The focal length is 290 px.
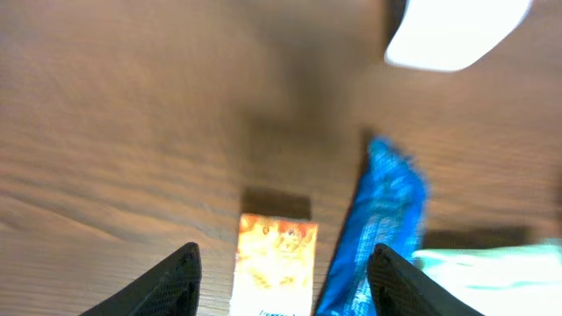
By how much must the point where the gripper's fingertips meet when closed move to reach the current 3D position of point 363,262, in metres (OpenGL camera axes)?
(0.058, -0.040, -0.107)

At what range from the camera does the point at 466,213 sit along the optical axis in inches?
9.71

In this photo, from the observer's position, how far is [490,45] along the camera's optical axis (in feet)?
0.79

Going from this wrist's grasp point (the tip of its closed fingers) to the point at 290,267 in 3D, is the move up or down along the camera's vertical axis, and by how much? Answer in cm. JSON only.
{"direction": "down", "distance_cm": 3.9}

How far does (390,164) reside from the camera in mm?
217

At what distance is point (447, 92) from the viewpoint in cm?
27.0

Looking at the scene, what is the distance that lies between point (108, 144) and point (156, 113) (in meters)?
0.04

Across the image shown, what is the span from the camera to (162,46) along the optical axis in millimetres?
249

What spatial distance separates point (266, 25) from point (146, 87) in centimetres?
12.1

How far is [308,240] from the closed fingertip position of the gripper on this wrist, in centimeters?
10.4

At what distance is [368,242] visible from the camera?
206 mm

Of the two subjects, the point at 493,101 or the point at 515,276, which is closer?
the point at 515,276

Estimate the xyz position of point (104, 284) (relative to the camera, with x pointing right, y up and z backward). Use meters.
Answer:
(-0.131, -0.092, -0.206)

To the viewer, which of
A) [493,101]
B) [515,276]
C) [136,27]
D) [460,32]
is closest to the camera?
[515,276]

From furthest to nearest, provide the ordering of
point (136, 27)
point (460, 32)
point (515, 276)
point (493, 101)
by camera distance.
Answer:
point (493, 101) → point (136, 27) → point (460, 32) → point (515, 276)

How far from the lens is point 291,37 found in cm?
26.4

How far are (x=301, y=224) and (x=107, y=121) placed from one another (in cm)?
17.6

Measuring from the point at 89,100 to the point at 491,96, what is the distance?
0.36m

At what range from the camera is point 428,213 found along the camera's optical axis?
0.797 ft

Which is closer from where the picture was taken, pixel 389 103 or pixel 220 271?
pixel 220 271

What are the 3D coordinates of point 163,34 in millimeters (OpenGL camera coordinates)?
(-106, 110, -251)

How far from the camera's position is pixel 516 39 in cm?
29.2

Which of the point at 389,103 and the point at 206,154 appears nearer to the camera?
the point at 206,154

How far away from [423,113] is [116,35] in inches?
11.17

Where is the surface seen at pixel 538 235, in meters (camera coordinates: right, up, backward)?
(0.225, -0.068, -0.249)

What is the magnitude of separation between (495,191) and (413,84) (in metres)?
0.12

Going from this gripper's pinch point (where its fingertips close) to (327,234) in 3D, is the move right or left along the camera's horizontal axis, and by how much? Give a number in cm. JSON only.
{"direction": "right", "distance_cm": 3.6}
